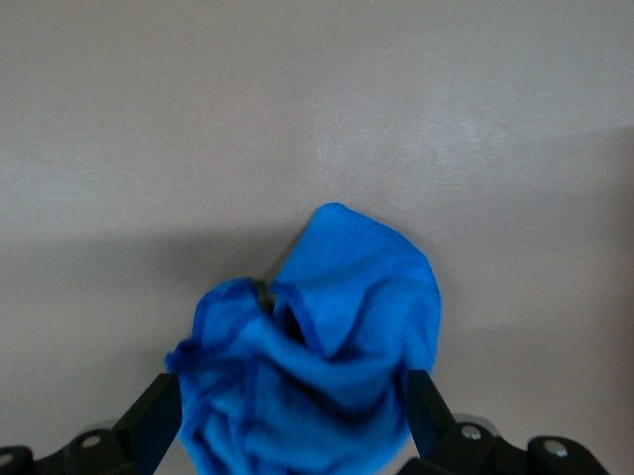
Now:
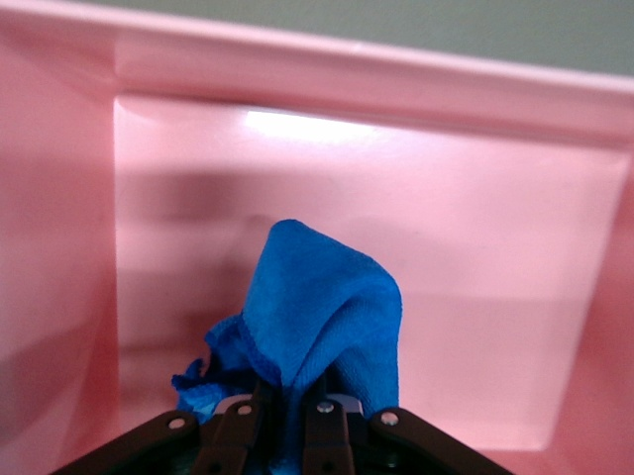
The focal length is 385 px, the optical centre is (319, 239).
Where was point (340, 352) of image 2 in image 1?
moved
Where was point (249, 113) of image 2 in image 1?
out of view
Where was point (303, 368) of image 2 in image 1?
moved
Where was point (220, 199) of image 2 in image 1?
out of view
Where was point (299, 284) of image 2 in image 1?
moved
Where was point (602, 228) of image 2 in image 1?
out of view
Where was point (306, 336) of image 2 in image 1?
moved
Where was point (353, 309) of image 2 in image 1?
moved
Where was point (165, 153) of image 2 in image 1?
out of view
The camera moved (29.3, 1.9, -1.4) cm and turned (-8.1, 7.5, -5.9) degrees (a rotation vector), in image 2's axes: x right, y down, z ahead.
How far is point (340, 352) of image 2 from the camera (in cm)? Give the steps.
Match in image 1: it moved, so can't triangulate
Depth by eye ≈ 15.3 cm
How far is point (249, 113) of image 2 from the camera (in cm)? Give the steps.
Match in image 1: out of view, so can't triangulate
Depth by eye ≈ 20.9 cm
